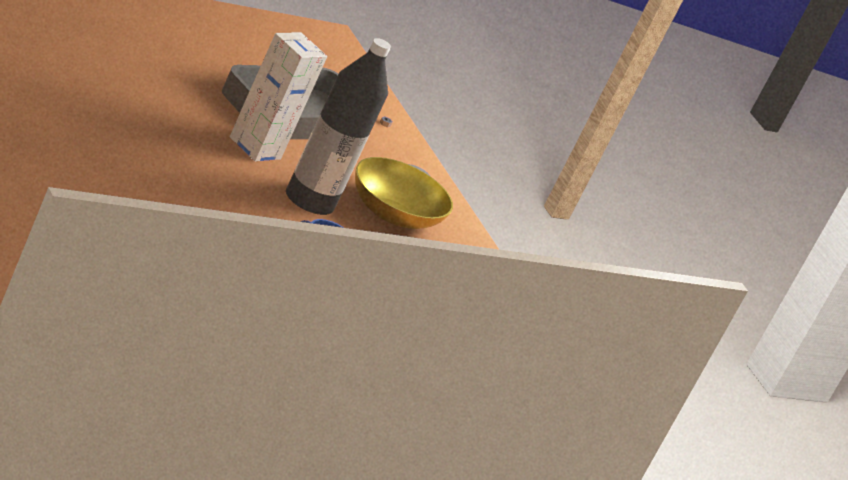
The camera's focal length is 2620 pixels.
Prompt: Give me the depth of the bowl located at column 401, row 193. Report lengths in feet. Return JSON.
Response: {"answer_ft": 15}

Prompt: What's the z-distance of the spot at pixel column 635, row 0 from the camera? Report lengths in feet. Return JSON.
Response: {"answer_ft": 25}

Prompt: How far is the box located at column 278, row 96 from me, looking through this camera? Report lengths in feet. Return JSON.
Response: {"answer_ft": 14}

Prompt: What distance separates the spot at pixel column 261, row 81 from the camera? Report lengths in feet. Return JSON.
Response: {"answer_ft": 14}

